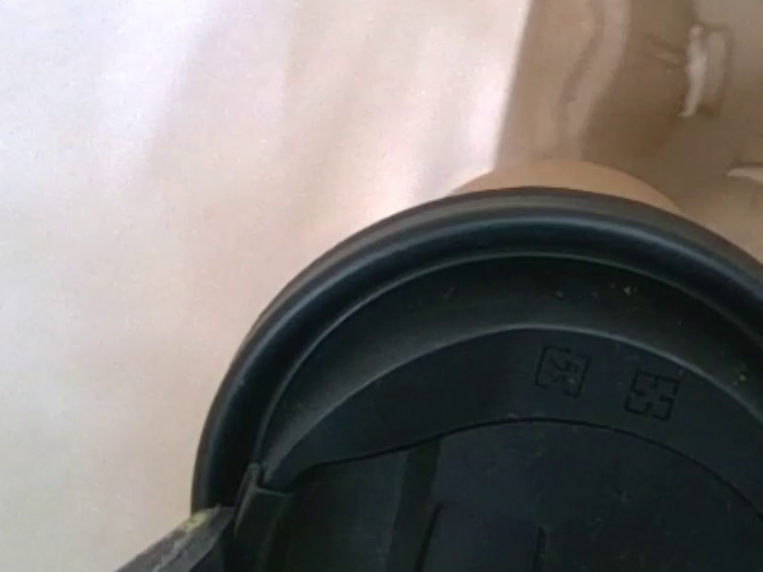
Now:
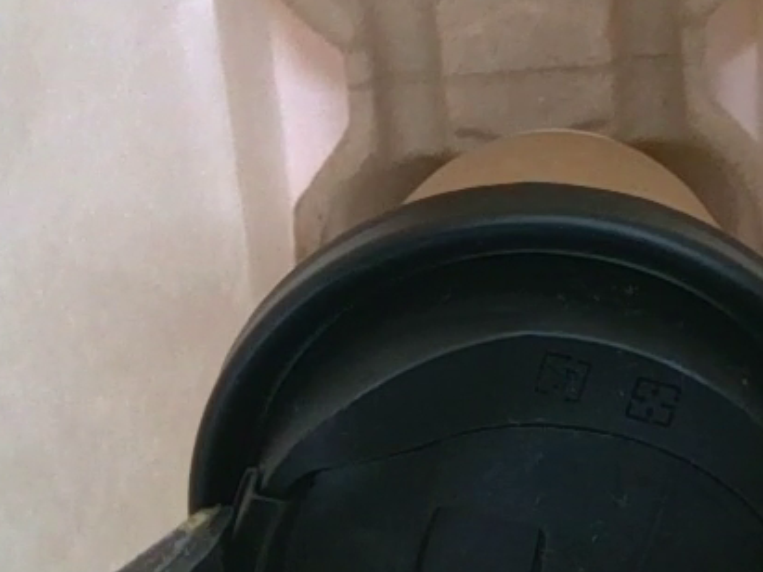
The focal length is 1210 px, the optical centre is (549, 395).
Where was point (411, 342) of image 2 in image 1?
moved
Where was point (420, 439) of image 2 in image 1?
moved
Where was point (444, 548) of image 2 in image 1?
moved
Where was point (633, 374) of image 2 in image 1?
moved
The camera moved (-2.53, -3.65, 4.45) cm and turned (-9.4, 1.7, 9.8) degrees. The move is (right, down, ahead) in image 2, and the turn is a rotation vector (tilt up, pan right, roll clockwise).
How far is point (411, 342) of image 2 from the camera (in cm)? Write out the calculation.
Match in image 1: it moved, so can't triangulate
Depth by eye: about 13.2 cm
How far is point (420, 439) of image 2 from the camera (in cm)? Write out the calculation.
Match in image 1: it moved, so can't triangulate
Depth by eye: about 13.2 cm
